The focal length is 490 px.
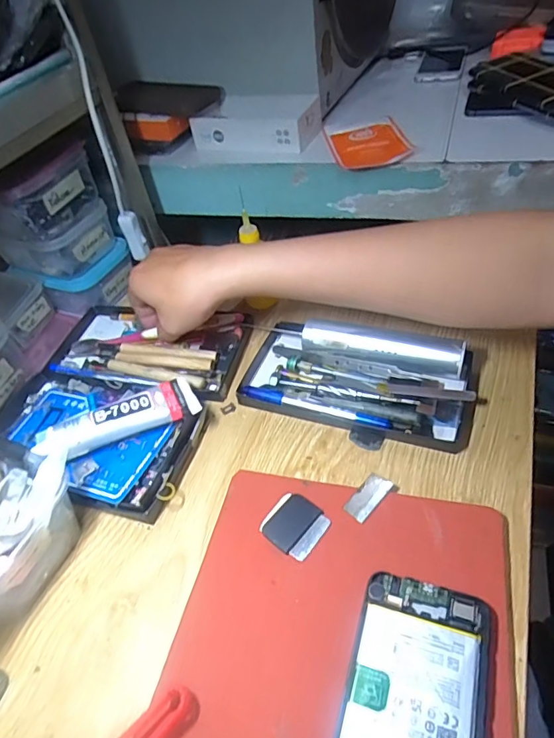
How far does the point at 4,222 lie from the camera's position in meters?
0.531

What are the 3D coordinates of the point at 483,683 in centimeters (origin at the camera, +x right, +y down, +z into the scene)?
(11.3, 17.2, 26.7)

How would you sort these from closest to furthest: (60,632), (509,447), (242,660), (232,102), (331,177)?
(242,660) → (60,632) → (509,447) → (331,177) → (232,102)

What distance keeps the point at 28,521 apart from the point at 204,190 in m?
0.460

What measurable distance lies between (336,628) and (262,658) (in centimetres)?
4.8

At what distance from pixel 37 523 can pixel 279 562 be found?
0.166m

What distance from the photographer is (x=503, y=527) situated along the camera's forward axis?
334 millimetres

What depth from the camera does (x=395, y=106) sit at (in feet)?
2.340

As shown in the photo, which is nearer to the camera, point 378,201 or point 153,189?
point 378,201

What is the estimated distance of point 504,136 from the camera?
0.561 m

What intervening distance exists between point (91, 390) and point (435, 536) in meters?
0.317

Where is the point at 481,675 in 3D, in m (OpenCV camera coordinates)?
(0.113, 0.169, 0.269)

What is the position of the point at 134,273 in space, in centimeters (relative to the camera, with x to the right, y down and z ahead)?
(-12.7, -8.5, 43.4)

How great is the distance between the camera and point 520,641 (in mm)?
287

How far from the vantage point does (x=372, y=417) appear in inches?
15.94

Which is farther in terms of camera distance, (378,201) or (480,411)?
(378,201)

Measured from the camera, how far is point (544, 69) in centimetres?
56.1

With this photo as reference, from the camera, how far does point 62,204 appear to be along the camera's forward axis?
0.543 metres

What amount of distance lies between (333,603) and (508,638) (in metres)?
0.103

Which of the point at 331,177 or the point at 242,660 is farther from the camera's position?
the point at 331,177

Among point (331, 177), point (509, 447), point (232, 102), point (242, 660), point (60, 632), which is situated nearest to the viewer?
point (242, 660)

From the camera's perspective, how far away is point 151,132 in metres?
0.612

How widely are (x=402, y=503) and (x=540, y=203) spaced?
0.379m
